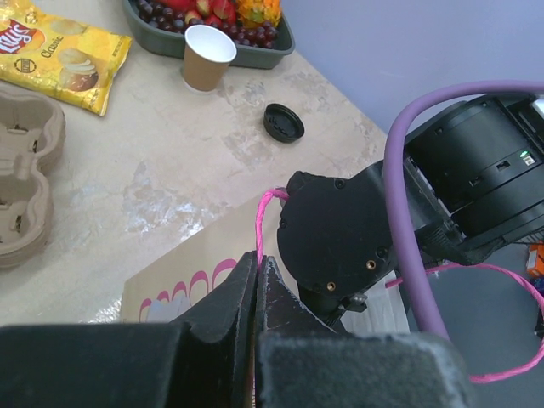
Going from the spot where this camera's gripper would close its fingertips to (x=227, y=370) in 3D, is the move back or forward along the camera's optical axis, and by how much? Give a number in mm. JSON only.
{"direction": "back", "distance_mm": 99}

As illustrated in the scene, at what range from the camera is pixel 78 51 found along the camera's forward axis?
50.9 centimetres

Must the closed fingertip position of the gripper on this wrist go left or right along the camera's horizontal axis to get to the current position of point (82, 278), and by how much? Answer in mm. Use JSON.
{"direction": "left", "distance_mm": 226}

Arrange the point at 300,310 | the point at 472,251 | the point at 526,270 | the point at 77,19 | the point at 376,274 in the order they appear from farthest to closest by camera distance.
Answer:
the point at 526,270
the point at 77,19
the point at 472,251
the point at 376,274
the point at 300,310

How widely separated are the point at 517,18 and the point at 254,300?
2.601 ft

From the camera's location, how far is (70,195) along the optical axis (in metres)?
0.434

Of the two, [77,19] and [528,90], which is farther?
[77,19]

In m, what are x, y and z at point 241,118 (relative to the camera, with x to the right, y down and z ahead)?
(-0.069, -0.170, 0.638)

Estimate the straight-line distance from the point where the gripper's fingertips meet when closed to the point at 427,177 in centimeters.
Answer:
12.2

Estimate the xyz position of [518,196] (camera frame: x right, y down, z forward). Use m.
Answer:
(0.125, -0.005, 0.170)

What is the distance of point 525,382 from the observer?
62.4 centimetres

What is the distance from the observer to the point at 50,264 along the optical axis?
1.270ft

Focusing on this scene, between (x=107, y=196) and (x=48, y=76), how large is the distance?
0.656 ft

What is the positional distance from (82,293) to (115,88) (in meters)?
0.338

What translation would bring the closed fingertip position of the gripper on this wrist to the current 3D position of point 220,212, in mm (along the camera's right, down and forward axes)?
(-81, -15, 373)

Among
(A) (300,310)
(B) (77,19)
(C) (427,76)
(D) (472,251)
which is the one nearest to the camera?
(A) (300,310)

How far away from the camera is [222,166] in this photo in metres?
0.566

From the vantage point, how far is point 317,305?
0.228 metres

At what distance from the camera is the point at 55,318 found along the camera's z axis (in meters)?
0.365

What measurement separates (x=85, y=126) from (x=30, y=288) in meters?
0.244

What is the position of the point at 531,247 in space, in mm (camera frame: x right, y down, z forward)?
(659, 107, 848)

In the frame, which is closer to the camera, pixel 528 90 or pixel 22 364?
pixel 22 364

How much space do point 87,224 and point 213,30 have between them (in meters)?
0.388

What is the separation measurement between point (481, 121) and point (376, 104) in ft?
2.385

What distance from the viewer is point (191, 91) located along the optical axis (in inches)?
24.21

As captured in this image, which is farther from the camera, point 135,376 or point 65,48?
point 65,48

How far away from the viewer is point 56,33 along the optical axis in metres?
0.511
